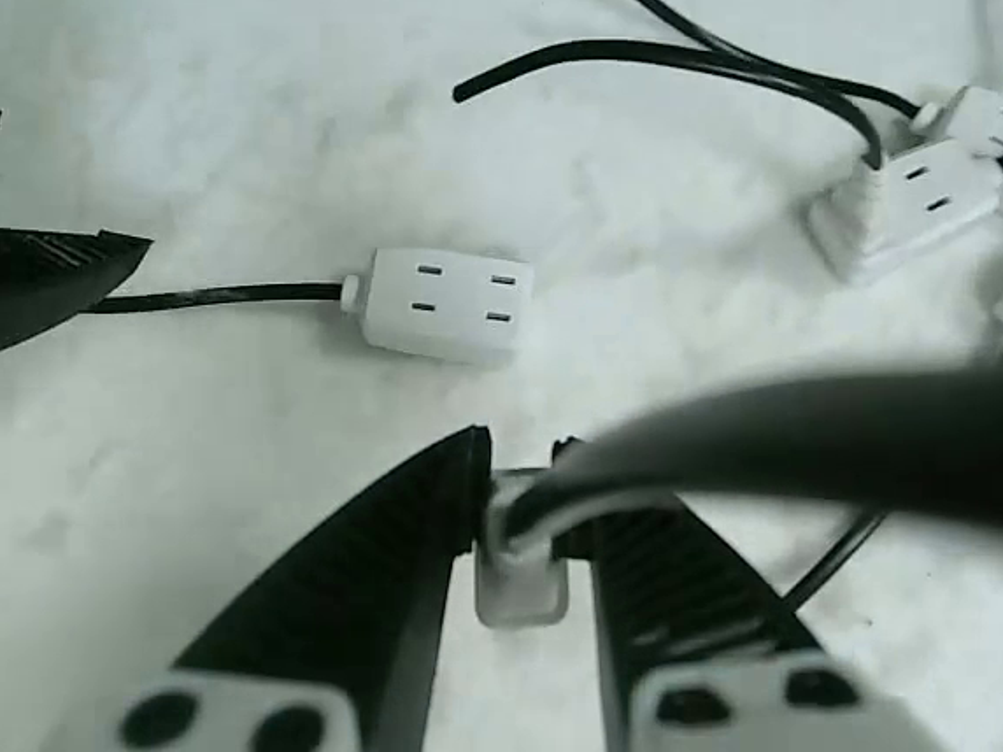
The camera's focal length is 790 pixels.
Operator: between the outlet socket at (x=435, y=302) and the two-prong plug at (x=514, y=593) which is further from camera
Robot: The outlet socket, it's more distant.
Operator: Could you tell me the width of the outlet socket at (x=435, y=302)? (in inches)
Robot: Roughly 1.3 inches.
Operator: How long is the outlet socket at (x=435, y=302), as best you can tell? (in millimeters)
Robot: Maybe 56 millimeters.
